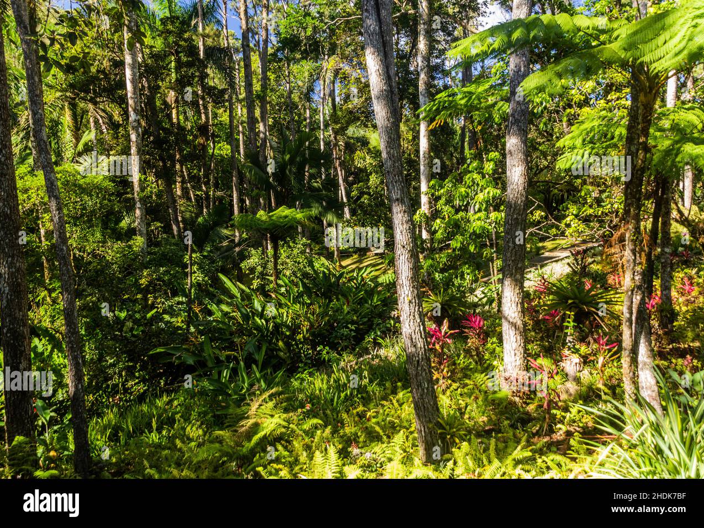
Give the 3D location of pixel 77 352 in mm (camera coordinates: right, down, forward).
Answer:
(-2832, 916, 3732)

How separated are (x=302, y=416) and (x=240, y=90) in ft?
65.3

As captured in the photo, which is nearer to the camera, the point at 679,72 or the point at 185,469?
the point at 679,72

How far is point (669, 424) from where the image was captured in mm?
3168

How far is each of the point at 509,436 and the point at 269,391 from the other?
3.09 metres

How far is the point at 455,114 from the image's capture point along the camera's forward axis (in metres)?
5.64

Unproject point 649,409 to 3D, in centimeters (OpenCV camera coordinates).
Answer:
(271, 132, 325)

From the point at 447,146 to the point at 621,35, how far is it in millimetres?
12888

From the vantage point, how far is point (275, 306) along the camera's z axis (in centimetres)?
753

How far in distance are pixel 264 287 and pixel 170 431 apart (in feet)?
15.8

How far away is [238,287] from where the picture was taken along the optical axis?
846cm

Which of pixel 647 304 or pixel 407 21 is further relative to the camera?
pixel 407 21

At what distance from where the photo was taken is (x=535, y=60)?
267 inches

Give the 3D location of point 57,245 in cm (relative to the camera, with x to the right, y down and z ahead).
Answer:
(-294, -18, 361)

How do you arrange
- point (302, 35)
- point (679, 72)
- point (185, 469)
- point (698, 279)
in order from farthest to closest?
1. point (302, 35)
2. point (698, 279)
3. point (185, 469)
4. point (679, 72)

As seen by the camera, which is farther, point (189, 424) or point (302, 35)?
point (302, 35)

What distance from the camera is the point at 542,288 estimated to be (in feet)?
23.1

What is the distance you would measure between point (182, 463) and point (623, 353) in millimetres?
4956

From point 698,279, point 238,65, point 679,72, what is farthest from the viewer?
point 238,65

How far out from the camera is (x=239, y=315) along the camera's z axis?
710cm

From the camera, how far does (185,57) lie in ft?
41.4

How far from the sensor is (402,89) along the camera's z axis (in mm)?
15571

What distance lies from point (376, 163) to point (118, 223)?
9127 mm
